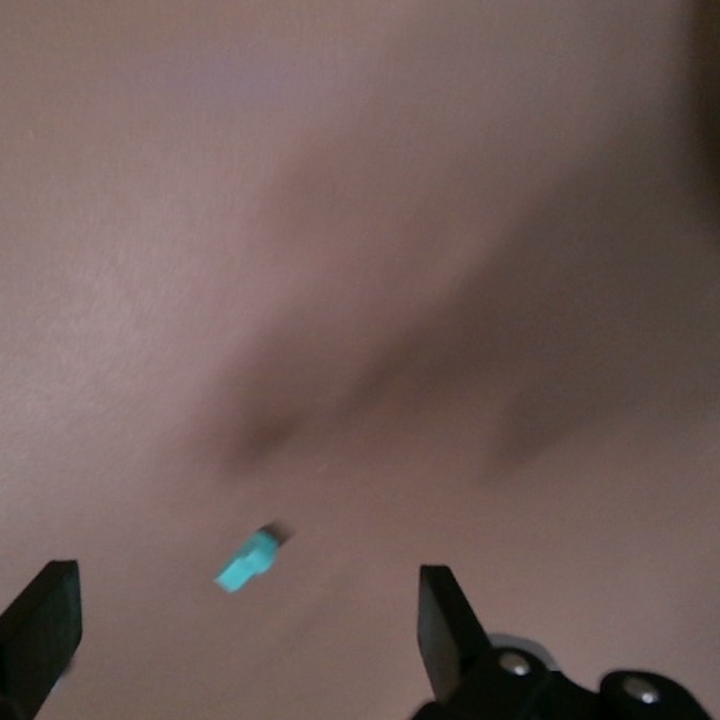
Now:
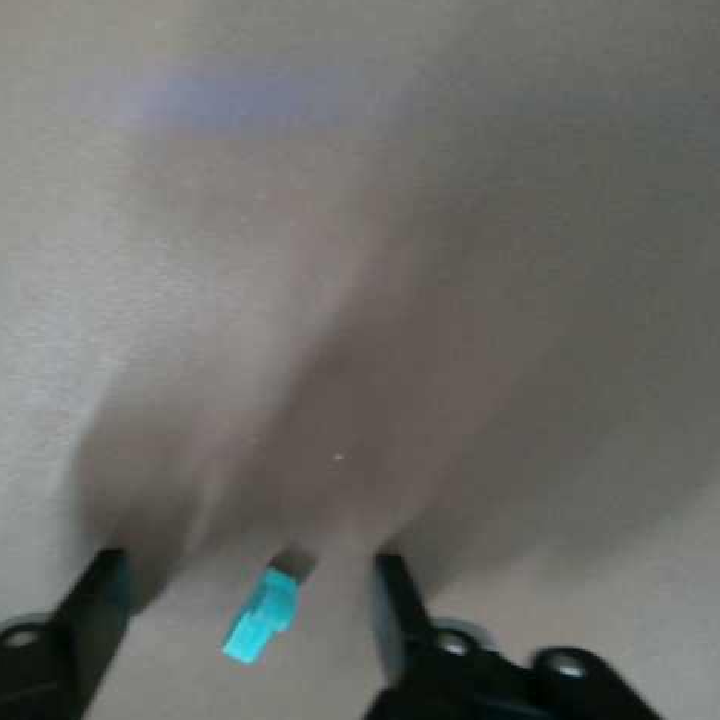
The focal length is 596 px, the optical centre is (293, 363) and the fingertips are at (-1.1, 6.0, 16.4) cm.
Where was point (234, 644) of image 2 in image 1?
[225, 576]
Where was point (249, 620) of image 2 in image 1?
[239, 564]
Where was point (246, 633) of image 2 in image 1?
[235, 572]
